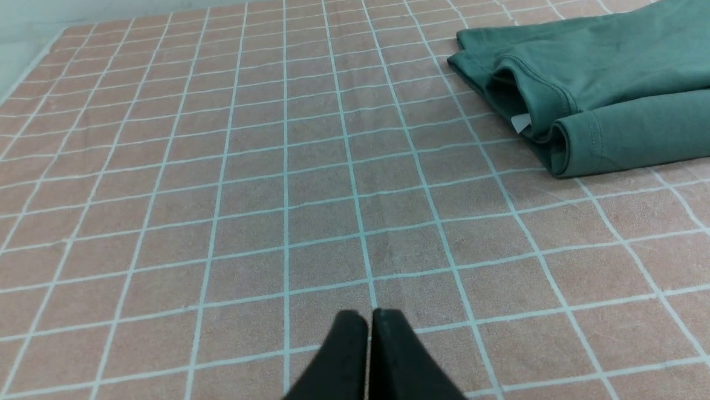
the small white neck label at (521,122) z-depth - 38 cm
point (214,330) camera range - 30 cm
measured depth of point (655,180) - 35 cm
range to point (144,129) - 48 cm
